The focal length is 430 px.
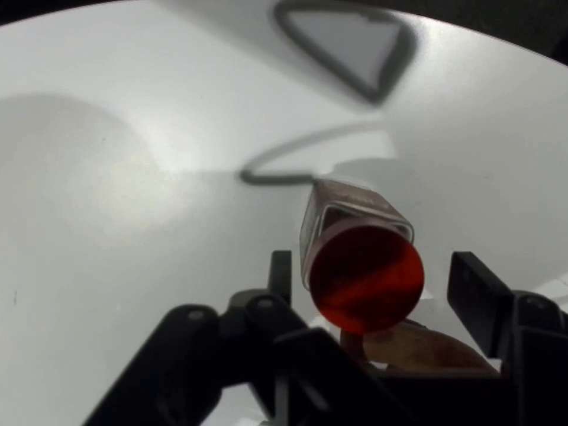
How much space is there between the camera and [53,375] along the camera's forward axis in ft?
0.977

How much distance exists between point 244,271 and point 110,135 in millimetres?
114

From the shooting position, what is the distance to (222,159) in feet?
0.854

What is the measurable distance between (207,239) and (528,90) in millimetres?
210

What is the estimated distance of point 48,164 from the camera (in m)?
0.263

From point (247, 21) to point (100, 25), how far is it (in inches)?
3.19

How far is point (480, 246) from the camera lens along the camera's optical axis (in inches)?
10.64

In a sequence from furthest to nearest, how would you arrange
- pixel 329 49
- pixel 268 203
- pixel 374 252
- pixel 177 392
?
pixel 268 203 > pixel 329 49 > pixel 374 252 > pixel 177 392

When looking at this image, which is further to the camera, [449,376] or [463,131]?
[463,131]

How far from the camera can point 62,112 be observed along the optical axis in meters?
0.255

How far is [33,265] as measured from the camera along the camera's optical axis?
0.916 feet

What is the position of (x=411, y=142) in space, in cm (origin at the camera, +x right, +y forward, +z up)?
(7.6, 25.6, 4.2)

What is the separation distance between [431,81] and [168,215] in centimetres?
17.5

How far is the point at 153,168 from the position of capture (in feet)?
0.862

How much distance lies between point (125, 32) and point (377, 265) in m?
0.187

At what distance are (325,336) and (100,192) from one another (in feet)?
0.692

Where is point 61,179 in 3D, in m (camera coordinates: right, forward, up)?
(-0.134, 0.266, 0.020)

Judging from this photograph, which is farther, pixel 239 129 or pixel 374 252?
pixel 239 129

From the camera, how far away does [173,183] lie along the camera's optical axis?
0.868ft

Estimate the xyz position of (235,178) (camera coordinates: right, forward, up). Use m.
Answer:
(-0.029, 0.263, 0.021)

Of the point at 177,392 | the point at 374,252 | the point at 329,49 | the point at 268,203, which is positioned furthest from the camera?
the point at 268,203

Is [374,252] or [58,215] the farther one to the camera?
[58,215]

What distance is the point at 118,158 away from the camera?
262 millimetres
